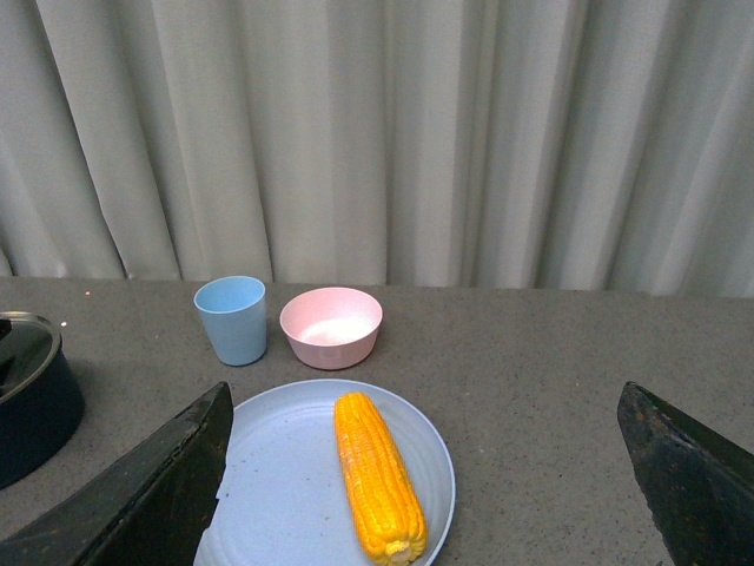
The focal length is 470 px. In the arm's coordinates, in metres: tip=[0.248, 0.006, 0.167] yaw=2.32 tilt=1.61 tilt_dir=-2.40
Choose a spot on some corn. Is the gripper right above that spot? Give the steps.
Corn: at (385, 509)
Where the gripper would land: below the picture
Offset right in the picture: about -0.009 m
Offset up in the picture: about 0.140 m
Picture right, in the arm's axes = (cos(yaw), sin(yaw)) = (cos(2.32), sin(2.32)) = (-0.681, 0.732)
Picture up, in the arm's axes = (-sin(yaw), cos(yaw)) = (-0.732, -0.681)
Move = offset right * picture right + offset up * picture up = -0.009 * (-0.681, 0.732) + 0.140 * (-0.732, -0.681) = (-0.096, -0.102) m
New position = tip + move = (0.248, 0.006) + (-0.096, -0.102) = (0.152, -0.096) m
Distance to move = sqrt((-0.096)^2 + (-0.102)^2) = 0.140 m
Lined up (within 0.02 m)? 0.140 >= 0.02, so no
